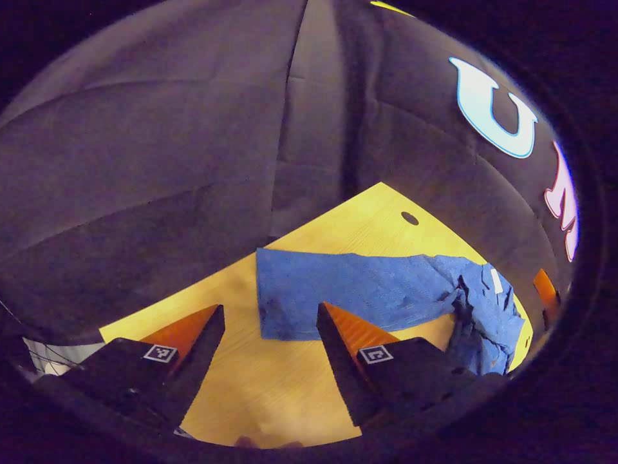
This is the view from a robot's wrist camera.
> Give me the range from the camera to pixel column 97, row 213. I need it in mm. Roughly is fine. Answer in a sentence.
The distance from the camera to pixel column 97, row 213 is 265mm.
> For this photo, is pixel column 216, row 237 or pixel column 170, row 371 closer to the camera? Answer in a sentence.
Of pixel column 170, row 371 and pixel column 216, row 237, the one nearer the lens is pixel column 170, row 371.
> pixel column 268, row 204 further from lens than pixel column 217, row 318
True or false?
true
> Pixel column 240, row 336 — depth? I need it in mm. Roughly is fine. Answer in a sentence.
Pixel column 240, row 336 appears at a camera distance of 193mm.
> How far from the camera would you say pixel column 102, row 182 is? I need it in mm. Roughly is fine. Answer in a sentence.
Pixel column 102, row 182 is at a depth of 247mm.
